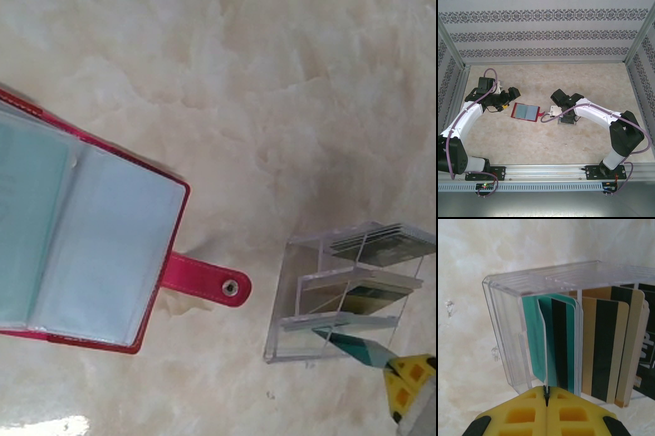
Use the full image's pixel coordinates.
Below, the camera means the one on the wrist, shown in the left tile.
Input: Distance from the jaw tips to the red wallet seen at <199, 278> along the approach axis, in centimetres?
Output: about 18.5 centimetres
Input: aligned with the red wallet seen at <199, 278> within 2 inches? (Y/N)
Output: N
